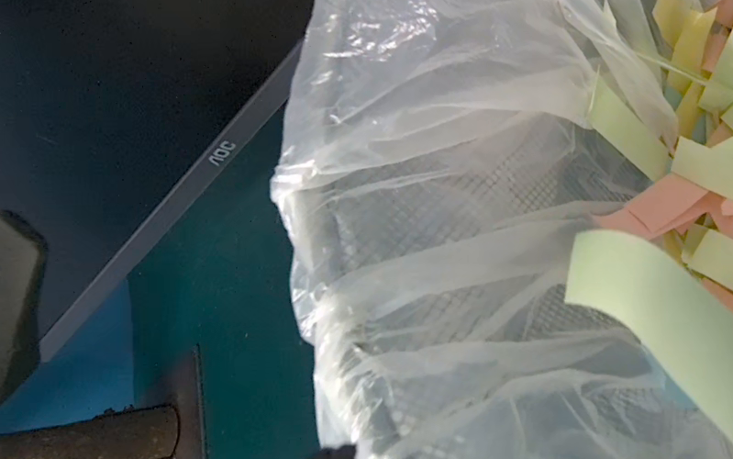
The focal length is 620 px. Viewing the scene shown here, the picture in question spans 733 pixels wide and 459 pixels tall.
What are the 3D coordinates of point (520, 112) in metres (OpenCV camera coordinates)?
(0.055, -0.039, 0.213)

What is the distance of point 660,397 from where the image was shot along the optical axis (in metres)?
0.192

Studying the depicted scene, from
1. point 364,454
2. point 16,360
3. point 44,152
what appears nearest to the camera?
point 364,454

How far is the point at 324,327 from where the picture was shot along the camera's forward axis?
0.175 metres

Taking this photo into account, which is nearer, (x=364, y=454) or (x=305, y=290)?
(x=364, y=454)

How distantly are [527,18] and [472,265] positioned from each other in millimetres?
81

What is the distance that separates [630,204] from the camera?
261 millimetres

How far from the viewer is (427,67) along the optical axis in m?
0.188

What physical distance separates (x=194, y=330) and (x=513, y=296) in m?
0.713

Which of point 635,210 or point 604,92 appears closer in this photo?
point 604,92

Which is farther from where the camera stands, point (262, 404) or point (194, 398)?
point (194, 398)

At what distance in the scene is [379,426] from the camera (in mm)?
158

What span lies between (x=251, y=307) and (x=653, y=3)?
1.970 ft

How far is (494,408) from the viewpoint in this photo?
0.166 metres

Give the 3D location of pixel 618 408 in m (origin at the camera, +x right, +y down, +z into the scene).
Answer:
(0.076, 0.051, 0.181)

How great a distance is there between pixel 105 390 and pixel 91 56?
0.697 metres

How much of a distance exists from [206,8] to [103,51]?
2.26 inches

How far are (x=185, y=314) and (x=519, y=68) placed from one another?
2.448ft

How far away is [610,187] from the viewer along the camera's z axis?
10.28 inches

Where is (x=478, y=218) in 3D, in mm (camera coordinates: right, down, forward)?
(39, -4, 208)

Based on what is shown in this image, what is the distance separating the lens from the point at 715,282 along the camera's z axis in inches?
10.00

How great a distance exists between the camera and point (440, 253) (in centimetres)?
19.3

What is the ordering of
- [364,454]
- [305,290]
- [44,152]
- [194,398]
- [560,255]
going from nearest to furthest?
[364,454]
[305,290]
[560,255]
[44,152]
[194,398]
